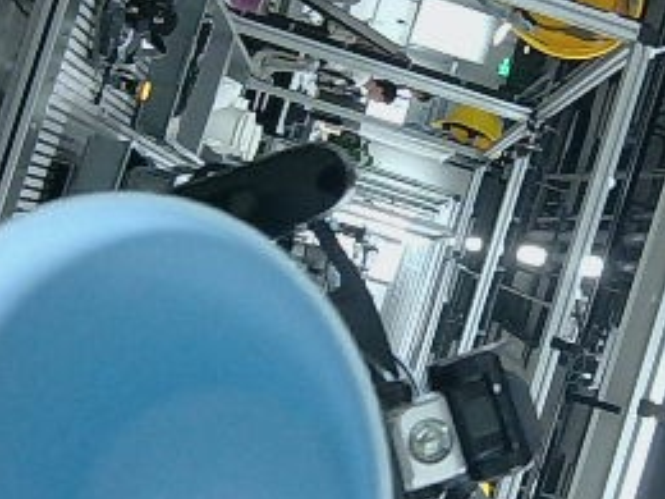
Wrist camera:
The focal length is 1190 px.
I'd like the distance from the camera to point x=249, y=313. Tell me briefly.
It's 209 millimetres away.

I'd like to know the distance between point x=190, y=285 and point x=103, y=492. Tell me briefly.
It comes to 41 millimetres.

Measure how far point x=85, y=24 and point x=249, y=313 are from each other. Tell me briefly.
Estimated: 1963 millimetres.

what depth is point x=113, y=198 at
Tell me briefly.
Looks like 191 millimetres.

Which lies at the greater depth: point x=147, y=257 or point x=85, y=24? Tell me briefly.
The more distant is point x=85, y=24.

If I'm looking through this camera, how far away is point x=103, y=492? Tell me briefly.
Close to 213 millimetres.

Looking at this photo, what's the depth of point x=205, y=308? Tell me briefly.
Maybe 209 millimetres.

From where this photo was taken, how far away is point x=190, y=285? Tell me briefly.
It's 205 millimetres away.

